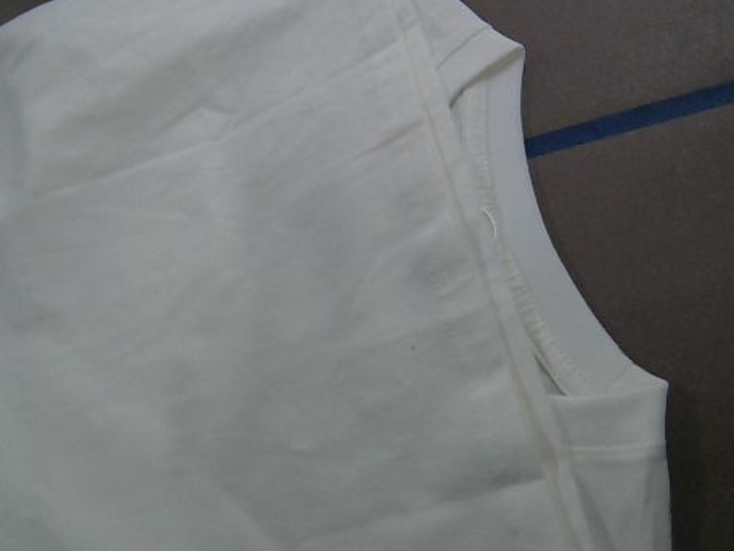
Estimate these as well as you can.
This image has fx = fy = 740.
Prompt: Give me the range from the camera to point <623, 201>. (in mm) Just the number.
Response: 316

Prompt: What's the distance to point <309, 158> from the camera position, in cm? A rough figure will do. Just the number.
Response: 37

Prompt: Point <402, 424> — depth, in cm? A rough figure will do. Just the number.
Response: 32

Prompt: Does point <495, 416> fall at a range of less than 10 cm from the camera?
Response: no

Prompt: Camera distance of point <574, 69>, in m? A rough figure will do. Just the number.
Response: 0.34

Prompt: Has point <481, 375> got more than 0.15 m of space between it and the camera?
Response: yes

